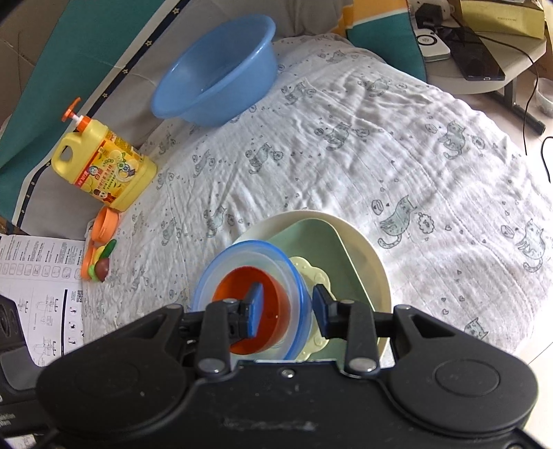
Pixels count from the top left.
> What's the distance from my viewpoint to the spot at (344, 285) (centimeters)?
20.2
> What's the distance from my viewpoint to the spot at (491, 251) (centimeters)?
15.8
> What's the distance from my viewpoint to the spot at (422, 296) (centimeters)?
17.7
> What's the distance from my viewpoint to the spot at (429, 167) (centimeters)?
21.7
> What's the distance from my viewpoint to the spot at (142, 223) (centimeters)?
44.0
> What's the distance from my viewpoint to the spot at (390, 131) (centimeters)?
25.3
